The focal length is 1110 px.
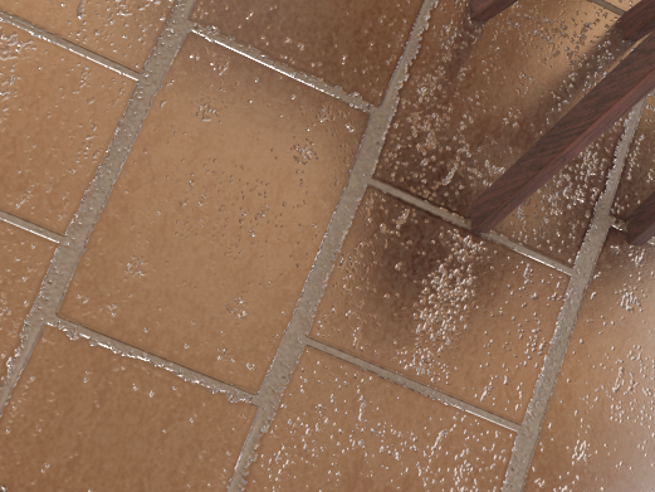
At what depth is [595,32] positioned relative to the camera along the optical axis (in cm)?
208

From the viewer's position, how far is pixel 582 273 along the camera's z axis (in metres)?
1.98

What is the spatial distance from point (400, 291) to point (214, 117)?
0.43 metres

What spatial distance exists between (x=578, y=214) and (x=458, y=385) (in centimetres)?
39

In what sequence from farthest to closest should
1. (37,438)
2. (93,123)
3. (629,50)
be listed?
(629,50) → (93,123) → (37,438)

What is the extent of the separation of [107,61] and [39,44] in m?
0.11

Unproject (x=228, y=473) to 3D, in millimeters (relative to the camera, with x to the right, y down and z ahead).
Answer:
(-157, 362, 1785)

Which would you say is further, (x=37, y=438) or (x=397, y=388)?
(x=397, y=388)

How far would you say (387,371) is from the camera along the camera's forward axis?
187 centimetres

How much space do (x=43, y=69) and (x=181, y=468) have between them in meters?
0.68

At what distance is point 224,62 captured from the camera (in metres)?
1.93

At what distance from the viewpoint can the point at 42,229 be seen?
1.81 metres

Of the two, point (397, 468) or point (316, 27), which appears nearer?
point (397, 468)

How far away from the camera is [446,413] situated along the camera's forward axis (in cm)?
187

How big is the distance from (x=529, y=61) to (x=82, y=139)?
81 cm

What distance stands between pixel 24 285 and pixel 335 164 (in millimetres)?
540

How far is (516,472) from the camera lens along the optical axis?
188 centimetres

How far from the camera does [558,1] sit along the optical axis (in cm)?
208

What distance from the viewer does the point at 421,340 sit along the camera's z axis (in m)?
1.89

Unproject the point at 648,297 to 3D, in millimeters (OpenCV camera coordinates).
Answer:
(585, 94, 1992)

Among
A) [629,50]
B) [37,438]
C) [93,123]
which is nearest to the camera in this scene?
[37,438]

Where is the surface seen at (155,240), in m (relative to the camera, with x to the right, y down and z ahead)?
(-0.28, -0.01, 1.84)
